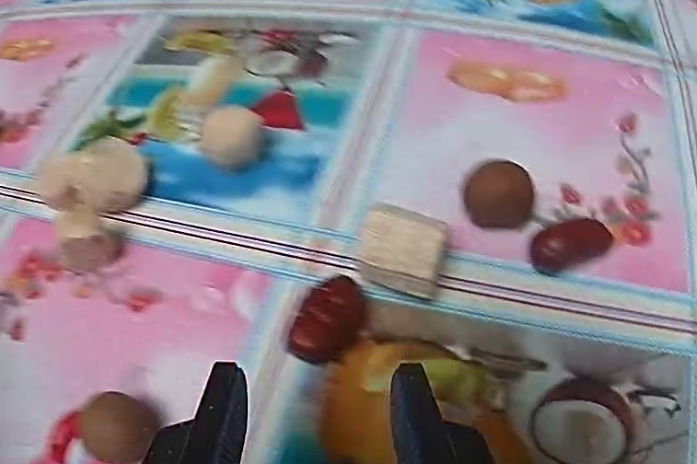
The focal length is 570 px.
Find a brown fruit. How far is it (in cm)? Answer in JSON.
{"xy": [500, 188], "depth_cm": 18.0}
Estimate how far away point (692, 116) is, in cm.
21.5
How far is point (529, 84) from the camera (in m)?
0.24
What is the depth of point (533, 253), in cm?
17.7
